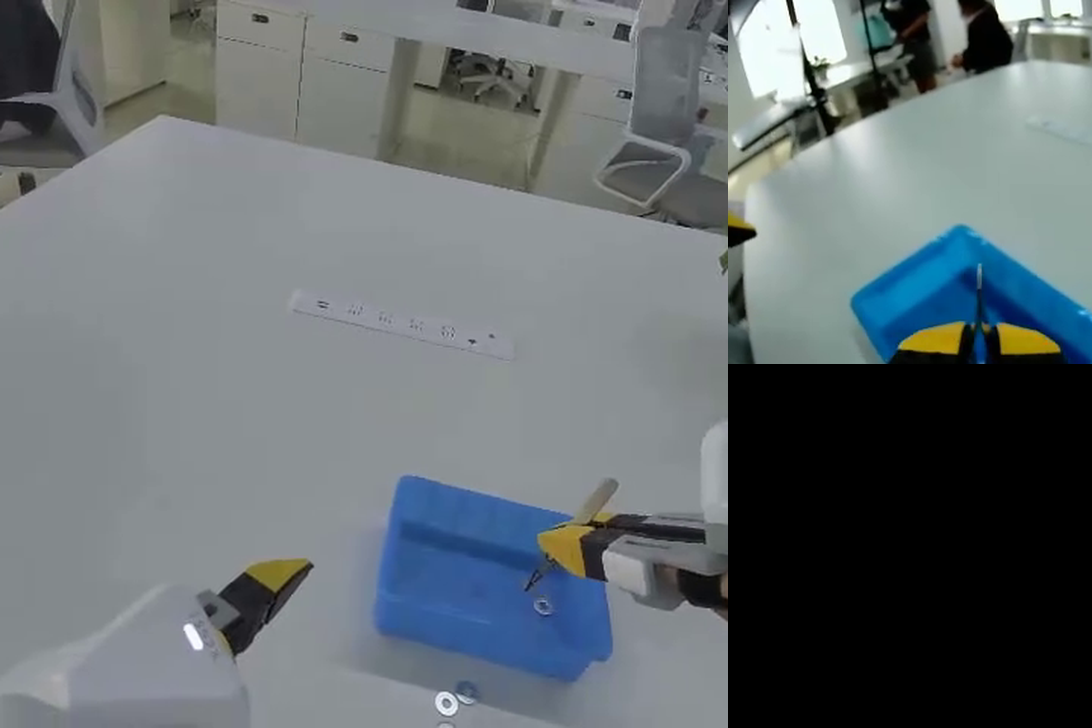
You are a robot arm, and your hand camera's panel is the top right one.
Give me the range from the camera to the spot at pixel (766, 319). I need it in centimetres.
27.4

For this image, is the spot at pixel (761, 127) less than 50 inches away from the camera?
Yes

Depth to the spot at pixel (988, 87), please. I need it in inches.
30.0

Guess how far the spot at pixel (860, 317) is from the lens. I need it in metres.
0.187

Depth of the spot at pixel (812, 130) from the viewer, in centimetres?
221.7

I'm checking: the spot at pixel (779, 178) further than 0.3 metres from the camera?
Yes

